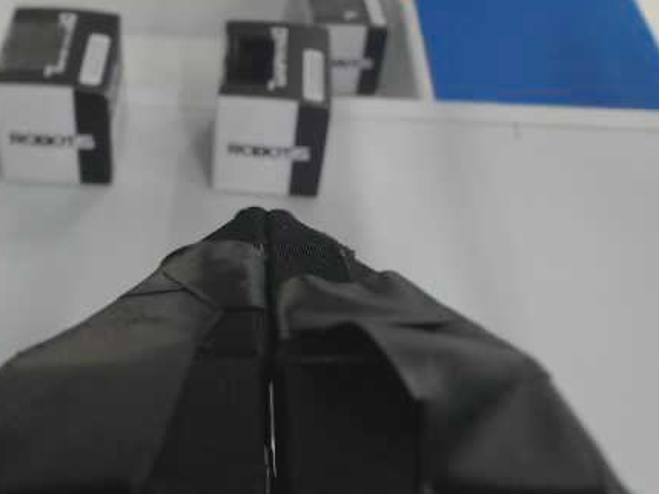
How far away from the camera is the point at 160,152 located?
18.05 inches

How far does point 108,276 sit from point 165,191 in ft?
0.185

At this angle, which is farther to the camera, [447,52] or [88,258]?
[447,52]

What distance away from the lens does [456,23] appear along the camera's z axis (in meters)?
0.682

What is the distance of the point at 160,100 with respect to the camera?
18.92 inches

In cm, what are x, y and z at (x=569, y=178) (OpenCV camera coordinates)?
(11.6, -3.3, 48.0)

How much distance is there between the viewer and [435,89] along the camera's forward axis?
0.624 m

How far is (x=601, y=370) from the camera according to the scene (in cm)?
40.1

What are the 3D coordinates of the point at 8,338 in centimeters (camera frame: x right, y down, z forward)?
(-12.5, 3.6, 37.7)

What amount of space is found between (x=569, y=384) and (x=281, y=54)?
0.602 feet

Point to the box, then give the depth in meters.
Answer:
(349, 32), 0.595 meters

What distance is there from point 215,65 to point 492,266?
10.86 inches

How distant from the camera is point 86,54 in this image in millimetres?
412

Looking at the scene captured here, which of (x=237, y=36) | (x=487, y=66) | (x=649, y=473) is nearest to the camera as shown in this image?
(x=649, y=473)

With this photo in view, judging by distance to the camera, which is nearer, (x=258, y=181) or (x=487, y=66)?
(x=258, y=181)

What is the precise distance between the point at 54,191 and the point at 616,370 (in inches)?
9.91

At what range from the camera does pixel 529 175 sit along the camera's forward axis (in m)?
0.478

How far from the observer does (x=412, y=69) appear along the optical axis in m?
0.595
